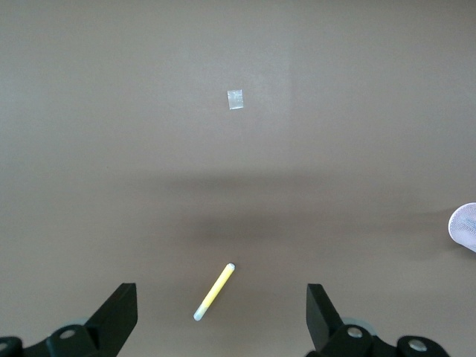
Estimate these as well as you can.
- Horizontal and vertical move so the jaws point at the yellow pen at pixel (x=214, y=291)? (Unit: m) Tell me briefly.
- 0.039 m to the left and 0.175 m down should do it.
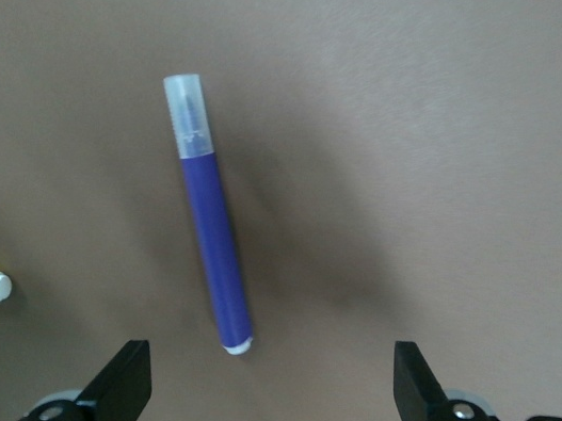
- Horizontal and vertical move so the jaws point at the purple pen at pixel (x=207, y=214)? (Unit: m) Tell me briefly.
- 0.032 m to the left and 0.050 m up should do it.
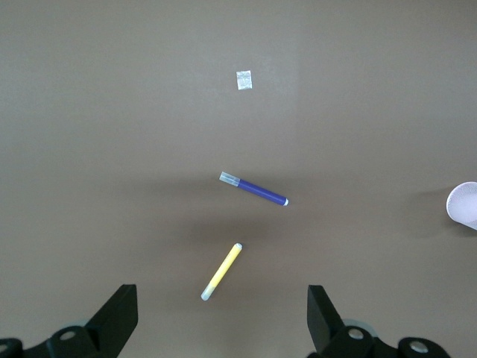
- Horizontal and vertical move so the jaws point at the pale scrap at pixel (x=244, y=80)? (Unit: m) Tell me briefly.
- 0.015 m to the right and 0.206 m up should do it.
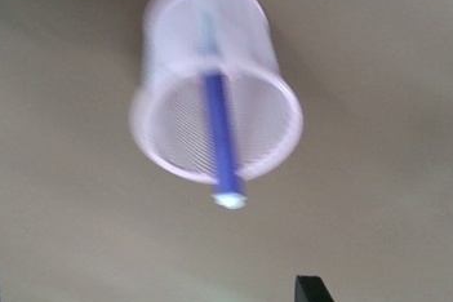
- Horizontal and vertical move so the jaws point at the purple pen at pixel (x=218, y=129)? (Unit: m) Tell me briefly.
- 0.035 m to the right and 0.028 m up should do it.
